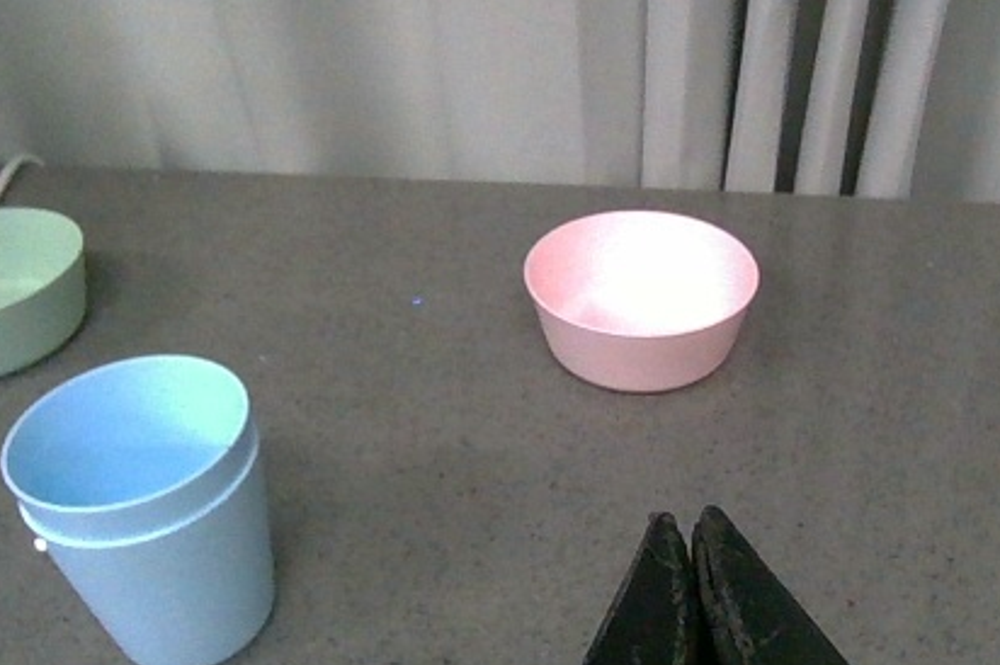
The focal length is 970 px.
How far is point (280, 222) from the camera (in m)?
0.625
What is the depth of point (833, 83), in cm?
61.2
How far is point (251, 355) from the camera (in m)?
0.507
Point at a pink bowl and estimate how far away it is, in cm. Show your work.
Pixel: (641, 294)
Opposite edges: (535, 302), (748, 302)
Size in pixels = 748 − 535 = 213 px
Real size ≈ 11.0 cm
Depth = focal length × real size / size in pixels = 970 × 11.0 / 213 = 50.1 cm
